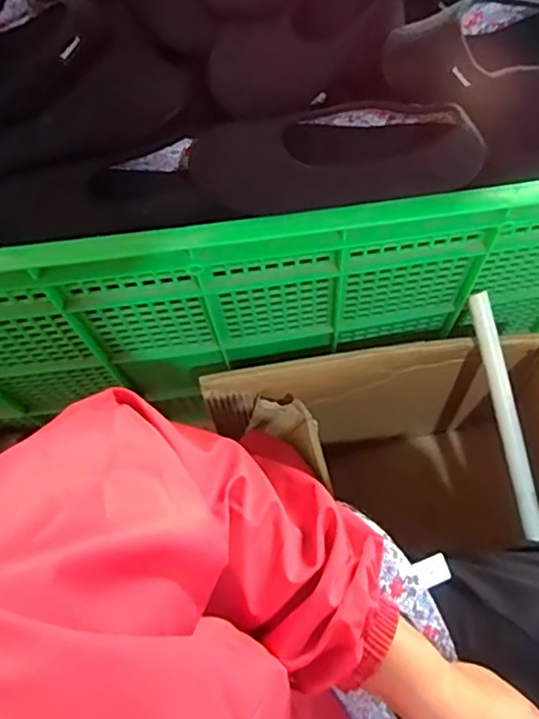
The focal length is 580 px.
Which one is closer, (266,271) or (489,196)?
(489,196)

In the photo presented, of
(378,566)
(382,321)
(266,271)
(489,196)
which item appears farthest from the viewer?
(382,321)

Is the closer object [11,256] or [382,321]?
[11,256]

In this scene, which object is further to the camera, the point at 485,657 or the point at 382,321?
the point at 382,321

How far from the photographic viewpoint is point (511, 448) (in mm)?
693

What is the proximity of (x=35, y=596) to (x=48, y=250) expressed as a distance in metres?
0.34

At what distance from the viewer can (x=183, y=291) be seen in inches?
23.50

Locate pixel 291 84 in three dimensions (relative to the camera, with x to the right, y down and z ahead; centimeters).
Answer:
(1.9, -24.1, 49.2)

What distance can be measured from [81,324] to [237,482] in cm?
31.6

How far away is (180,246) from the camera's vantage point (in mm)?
505

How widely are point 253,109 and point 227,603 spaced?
15.70 inches

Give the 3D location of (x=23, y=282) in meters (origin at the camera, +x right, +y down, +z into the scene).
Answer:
(-0.222, -0.071, 0.545)

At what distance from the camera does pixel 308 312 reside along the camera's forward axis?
67.8 cm

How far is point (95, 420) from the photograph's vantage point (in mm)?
372

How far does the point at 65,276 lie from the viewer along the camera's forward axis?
0.54 m

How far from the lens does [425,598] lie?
1.490 feet

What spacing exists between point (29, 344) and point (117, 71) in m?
0.32

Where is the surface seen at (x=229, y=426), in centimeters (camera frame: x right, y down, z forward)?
(-5.1, 8.6, 78.9)

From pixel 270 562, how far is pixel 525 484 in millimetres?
421

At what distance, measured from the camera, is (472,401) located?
85.5 cm

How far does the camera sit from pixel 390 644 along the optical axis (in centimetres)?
39.2

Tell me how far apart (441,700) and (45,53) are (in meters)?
0.57

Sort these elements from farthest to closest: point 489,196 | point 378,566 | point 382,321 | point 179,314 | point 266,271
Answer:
point 382,321 → point 179,314 → point 266,271 → point 489,196 → point 378,566
